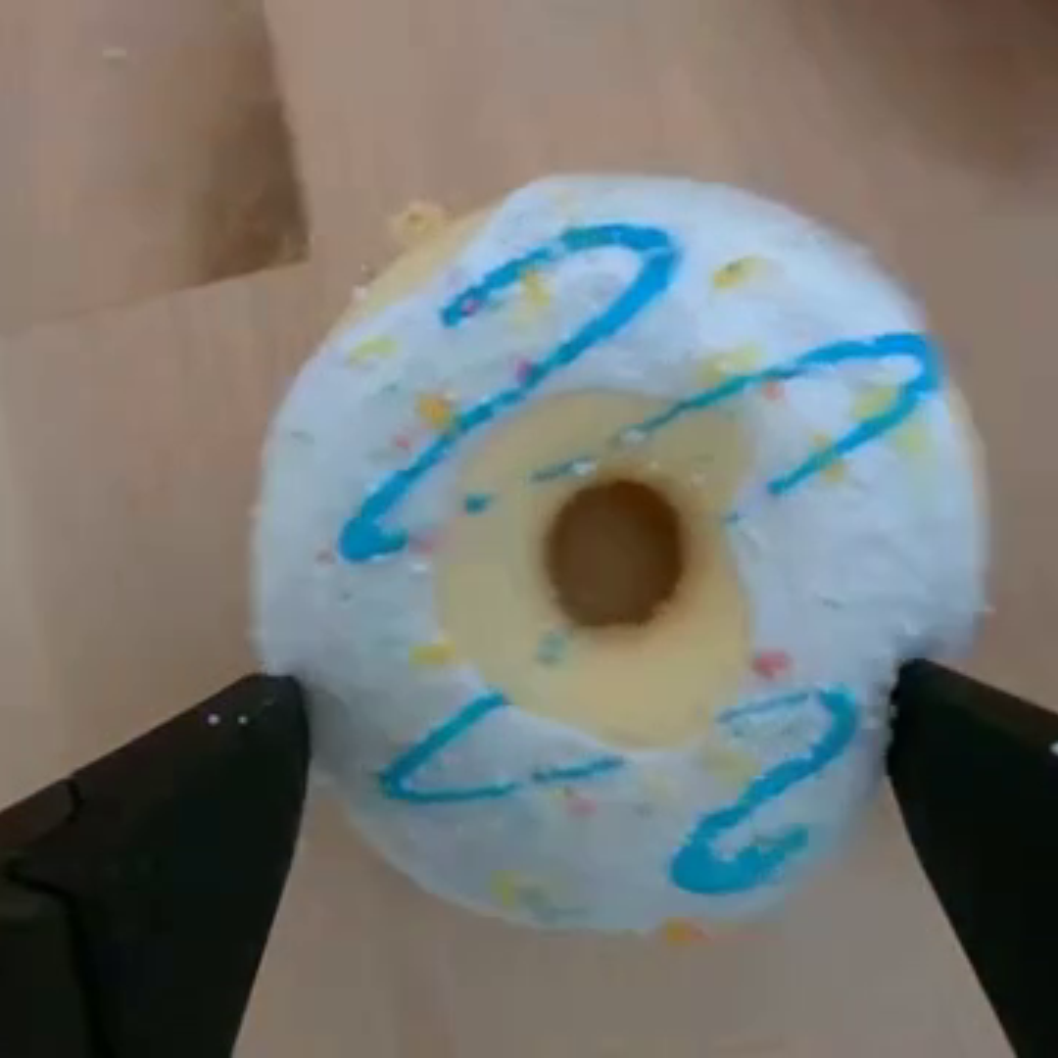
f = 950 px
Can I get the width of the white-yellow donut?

7.0 cm, roughly.

